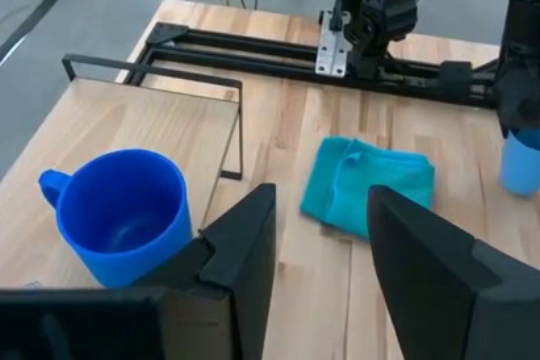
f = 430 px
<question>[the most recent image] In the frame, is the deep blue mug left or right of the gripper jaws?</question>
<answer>Left</answer>
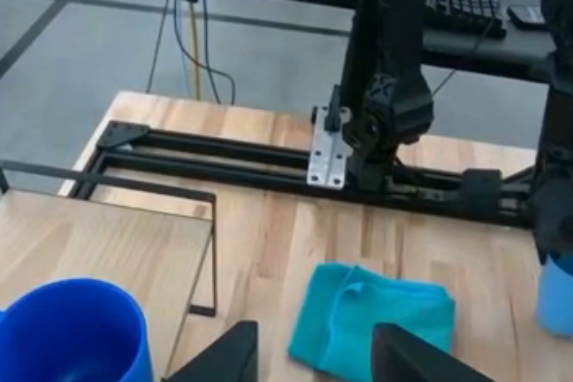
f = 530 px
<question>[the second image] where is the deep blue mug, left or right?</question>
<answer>Left</answer>
